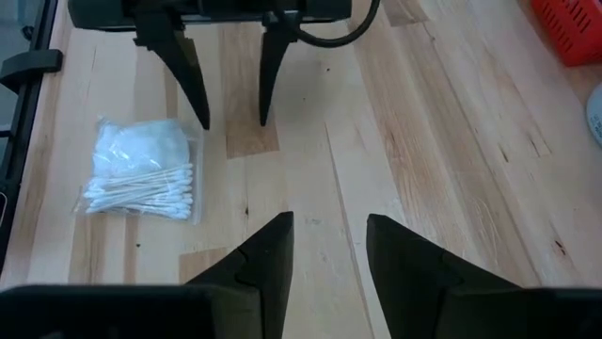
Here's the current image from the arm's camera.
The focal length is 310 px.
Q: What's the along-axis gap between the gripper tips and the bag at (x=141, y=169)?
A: Looks like 5.0 inches.
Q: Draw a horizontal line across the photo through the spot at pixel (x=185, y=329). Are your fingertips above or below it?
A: The fingertips appear above the spot at pixel (x=185, y=329) in the photo.
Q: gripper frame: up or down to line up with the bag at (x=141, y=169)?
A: Go down.
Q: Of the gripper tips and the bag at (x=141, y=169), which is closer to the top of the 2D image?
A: The bag at (x=141, y=169) is closer to the top edge than the gripper tips.
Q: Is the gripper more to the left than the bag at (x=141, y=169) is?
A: No.
